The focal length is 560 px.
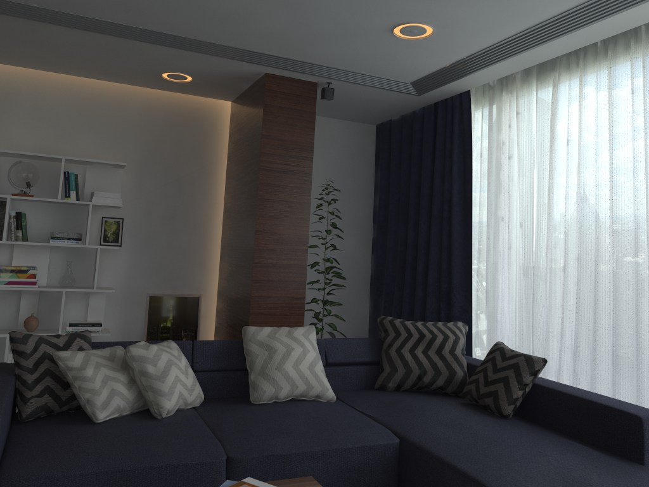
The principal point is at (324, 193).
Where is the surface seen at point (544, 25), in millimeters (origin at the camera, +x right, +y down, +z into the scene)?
(1307, -999, 3322)

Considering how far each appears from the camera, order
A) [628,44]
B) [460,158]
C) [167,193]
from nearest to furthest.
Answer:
[628,44] < [460,158] < [167,193]

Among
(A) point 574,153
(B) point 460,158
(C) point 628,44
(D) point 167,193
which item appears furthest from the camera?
(D) point 167,193

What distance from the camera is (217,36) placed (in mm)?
3776

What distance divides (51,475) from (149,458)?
0.35 m

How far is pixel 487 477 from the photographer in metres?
2.18

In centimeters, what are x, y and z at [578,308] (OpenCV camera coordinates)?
(162, 73, 356)

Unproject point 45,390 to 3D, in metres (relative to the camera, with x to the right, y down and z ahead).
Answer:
(-1.29, 0.91, 2.59)

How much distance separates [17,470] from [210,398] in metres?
1.21

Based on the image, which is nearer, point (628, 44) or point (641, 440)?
point (641, 440)

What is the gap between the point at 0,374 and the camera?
2.55 metres

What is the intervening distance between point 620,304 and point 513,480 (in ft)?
5.26

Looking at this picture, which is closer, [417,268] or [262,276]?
[262,276]

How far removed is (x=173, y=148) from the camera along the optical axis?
5283mm

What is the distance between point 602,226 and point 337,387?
193 cm

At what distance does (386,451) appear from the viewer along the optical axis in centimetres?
257

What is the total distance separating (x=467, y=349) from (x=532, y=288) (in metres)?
0.83

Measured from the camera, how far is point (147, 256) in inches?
201

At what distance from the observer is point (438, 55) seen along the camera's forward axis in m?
3.91

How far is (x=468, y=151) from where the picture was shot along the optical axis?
4645 millimetres

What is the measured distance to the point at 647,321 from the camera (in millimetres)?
3187

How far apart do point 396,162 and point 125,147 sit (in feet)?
8.51

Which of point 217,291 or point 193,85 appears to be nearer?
point 193,85
